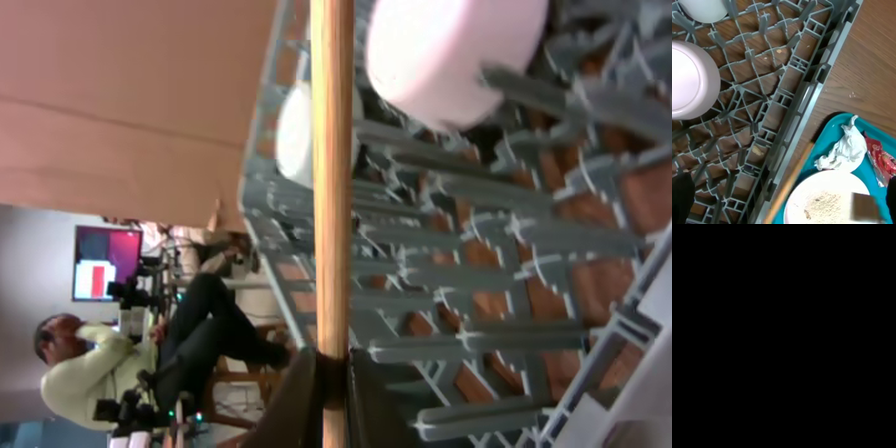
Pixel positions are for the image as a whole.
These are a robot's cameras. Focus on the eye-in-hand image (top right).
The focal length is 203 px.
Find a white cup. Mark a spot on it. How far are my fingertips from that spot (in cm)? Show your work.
Where the fingertips would meet: at (789, 184), depth ~ 9.5 cm
White cup: at (673, 79), depth ~ 25.9 cm
Forward = object depth - fingertip depth = 25.9 - 9.5 = 16.4 cm
Right of the fingertips ~ -15.1 cm
Down from the fingertips ~ -7.6 cm
Distance = sqrt(forward**2 + right**2 + down**2) = sqrt(16.4**2 + (-15.1)**2 + (-7.6)**2) = 23.6 cm
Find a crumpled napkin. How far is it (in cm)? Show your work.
Location: (843, 152)
Edge pixels: (836, 142), (862, 160)
Apparent span = sqrt((862 - 836)**2 + (160 - 142)**2) = 32 px
Actual span ~ 5.9 cm
Depth = focal length * actual span / apparent span = 203 * 5.9 / 32 = 37.4 cm
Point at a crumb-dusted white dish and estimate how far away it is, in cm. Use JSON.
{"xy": [825, 199], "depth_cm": 41.5}
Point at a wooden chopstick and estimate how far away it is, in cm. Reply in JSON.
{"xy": [790, 181], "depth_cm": 40.3}
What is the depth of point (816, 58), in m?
0.36
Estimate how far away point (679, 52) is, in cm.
25.7
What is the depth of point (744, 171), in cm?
37.3
